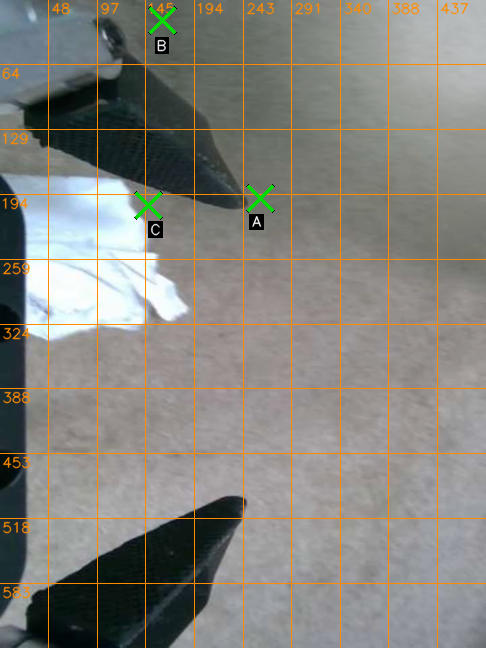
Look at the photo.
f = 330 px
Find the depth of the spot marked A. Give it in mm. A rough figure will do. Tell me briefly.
Approximately 243mm.
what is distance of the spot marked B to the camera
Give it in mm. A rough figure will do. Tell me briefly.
It's roughly 204mm from the lens.
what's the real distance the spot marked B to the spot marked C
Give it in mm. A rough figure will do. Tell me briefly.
I'd say 114mm.
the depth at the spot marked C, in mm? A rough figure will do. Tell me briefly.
The camera is 219mm from the spot marked C.
